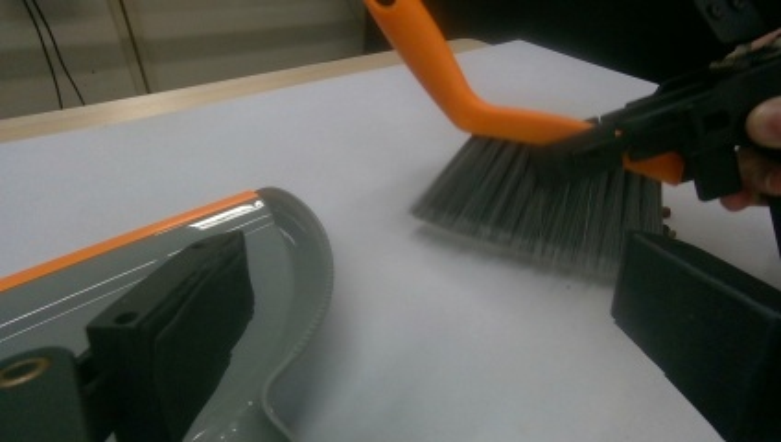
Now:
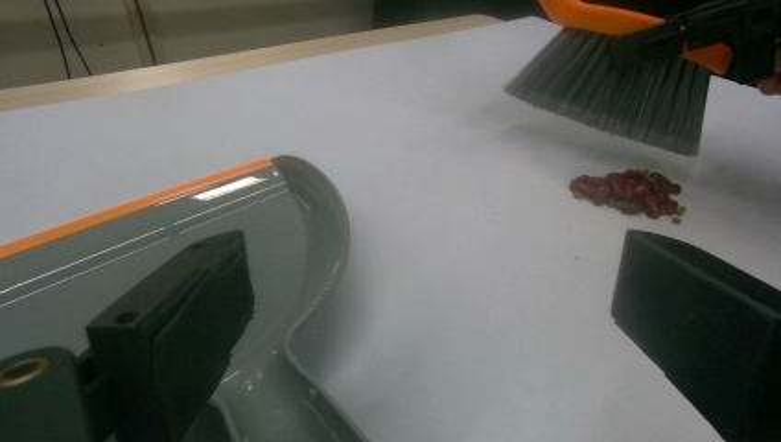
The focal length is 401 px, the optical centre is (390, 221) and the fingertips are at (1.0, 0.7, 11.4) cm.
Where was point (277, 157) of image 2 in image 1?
[262, 188]
